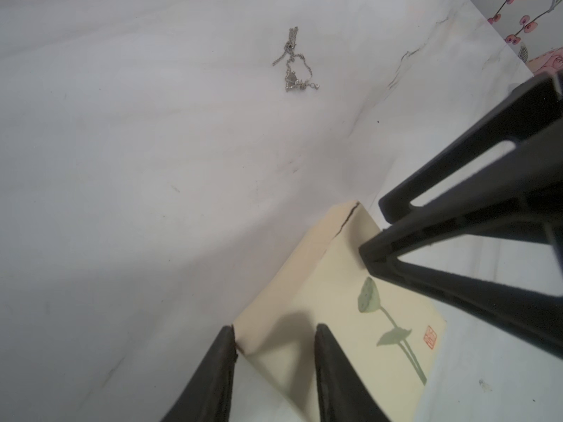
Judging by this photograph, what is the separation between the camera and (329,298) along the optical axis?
0.351 feet

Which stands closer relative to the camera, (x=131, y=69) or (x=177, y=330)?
(x=177, y=330)

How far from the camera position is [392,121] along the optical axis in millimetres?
252

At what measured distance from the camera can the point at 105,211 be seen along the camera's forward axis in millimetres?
139

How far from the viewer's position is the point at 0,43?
0.514 ft

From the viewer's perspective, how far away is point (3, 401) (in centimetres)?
10.1

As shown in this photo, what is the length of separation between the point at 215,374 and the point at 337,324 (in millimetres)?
57

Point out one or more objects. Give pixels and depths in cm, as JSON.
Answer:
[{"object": "lift-off lid jewelry box", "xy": [343, 310], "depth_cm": 10.9}]

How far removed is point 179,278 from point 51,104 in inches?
5.52

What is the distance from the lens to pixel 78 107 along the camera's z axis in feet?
0.515

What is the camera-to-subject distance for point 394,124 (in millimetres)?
252

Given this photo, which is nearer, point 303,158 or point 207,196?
point 207,196

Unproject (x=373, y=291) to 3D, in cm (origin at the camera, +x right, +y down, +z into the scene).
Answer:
(4.5, 3.7, 11.9)

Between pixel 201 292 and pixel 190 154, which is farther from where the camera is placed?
pixel 190 154

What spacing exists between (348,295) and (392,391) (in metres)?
0.045

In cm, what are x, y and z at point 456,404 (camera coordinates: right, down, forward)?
(11.6, 12.0, 16.2)

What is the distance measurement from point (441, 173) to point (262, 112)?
147 millimetres

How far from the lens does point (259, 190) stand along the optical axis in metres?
0.175
